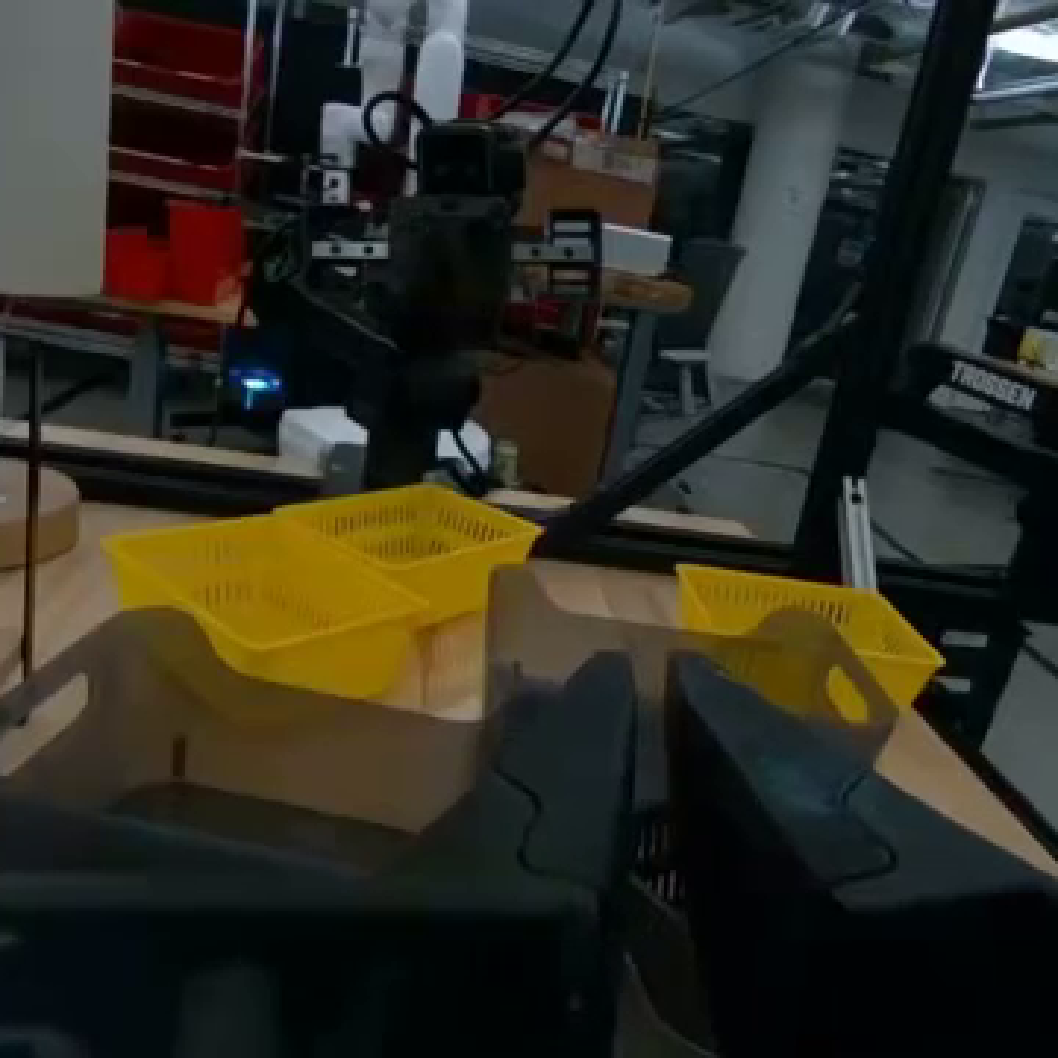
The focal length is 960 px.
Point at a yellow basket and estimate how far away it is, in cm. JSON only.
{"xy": [330, 645], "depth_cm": 47.6}
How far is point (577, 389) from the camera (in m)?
2.595
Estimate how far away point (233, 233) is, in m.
2.323
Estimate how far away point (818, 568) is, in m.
0.804
